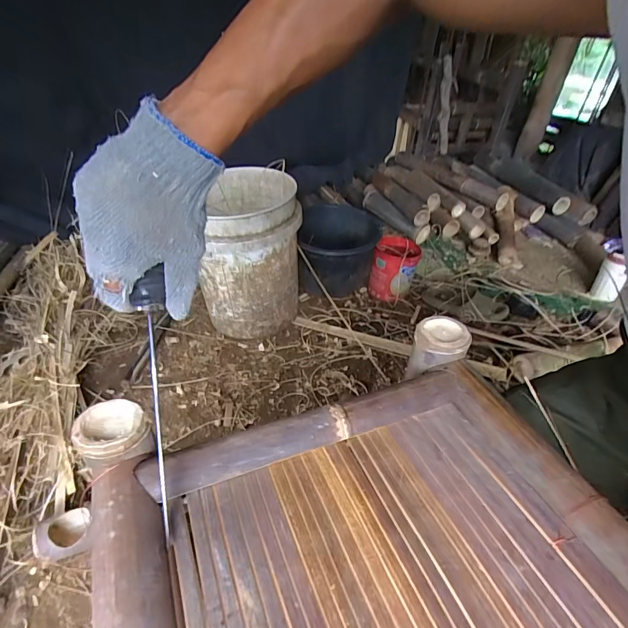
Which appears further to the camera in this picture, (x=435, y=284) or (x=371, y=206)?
(x=371, y=206)

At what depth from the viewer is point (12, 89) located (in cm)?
113.6

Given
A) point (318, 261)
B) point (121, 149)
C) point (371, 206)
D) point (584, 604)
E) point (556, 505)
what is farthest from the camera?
point (371, 206)

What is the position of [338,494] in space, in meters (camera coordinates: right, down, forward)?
(0.023, 0.173, 0.382)

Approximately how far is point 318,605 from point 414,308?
3.267 feet

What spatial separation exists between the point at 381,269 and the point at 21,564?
1035mm

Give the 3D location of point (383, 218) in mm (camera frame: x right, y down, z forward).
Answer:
(255, -353, 1507)

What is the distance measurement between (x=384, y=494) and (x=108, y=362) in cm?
83.6

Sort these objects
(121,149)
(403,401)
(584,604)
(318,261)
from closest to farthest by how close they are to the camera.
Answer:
(121,149) → (584,604) → (403,401) → (318,261)

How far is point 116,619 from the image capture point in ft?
0.915

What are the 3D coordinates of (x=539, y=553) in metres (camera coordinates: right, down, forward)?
(0.190, 0.202, 0.341)

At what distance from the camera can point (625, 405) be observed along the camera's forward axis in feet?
1.567

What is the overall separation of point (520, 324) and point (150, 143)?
117.9cm

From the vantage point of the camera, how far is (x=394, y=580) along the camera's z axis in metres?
0.323

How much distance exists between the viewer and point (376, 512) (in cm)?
36.8

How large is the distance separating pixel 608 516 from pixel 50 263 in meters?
1.221

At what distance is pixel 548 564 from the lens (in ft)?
1.098

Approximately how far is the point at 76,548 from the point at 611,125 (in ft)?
8.246

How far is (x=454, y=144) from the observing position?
91.31 inches

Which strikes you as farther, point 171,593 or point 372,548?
point 372,548

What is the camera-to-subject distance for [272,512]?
367 millimetres

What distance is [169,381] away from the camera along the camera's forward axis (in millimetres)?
965

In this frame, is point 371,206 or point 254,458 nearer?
point 254,458
